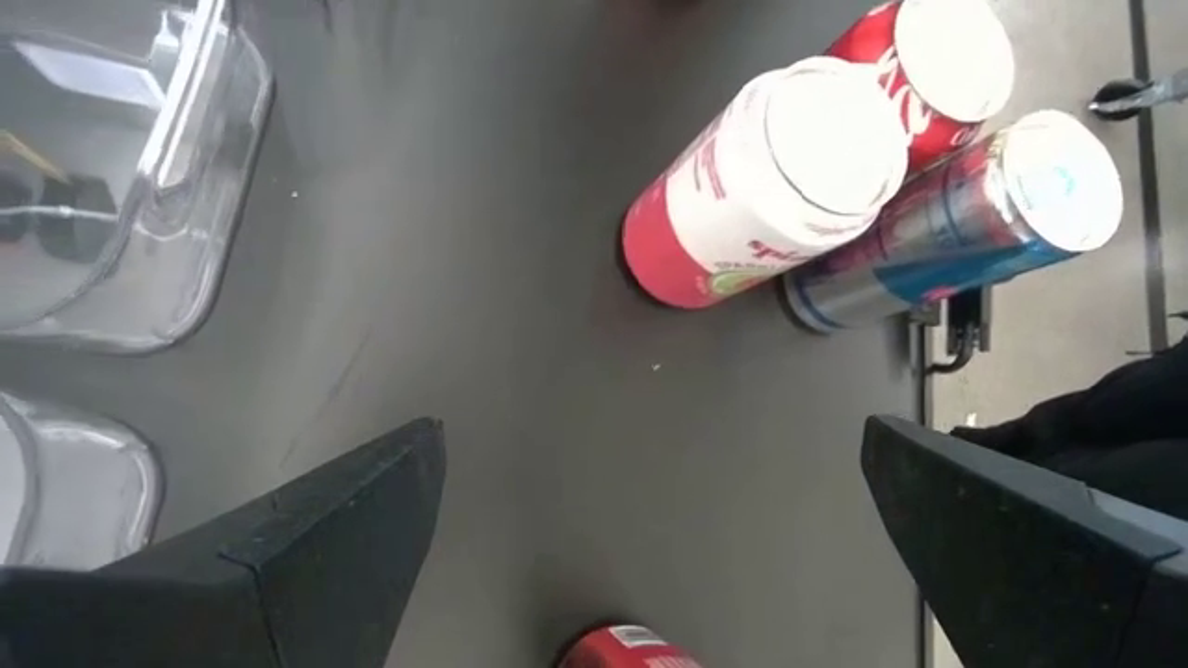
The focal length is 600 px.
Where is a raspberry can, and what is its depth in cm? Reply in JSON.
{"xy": [776, 186], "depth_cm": 19.5}
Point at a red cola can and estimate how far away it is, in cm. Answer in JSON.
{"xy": [934, 43], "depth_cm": 20.9}
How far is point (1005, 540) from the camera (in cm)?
7.3
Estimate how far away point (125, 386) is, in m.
0.223
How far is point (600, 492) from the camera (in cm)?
27.4
